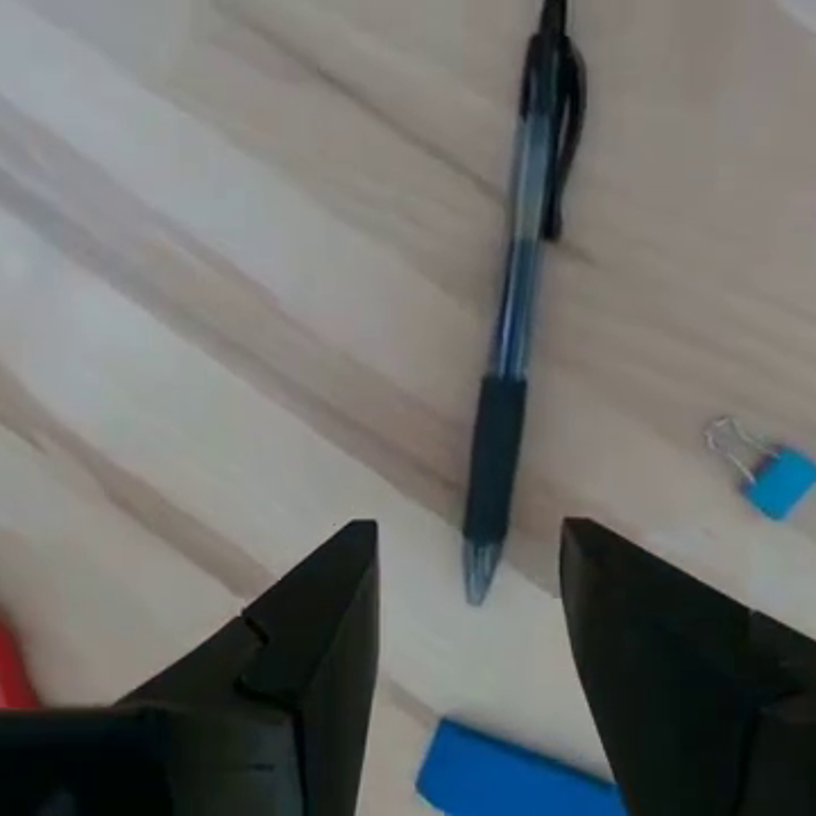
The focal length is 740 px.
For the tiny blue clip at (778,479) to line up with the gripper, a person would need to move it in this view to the left.
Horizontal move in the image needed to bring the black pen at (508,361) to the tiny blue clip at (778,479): right.
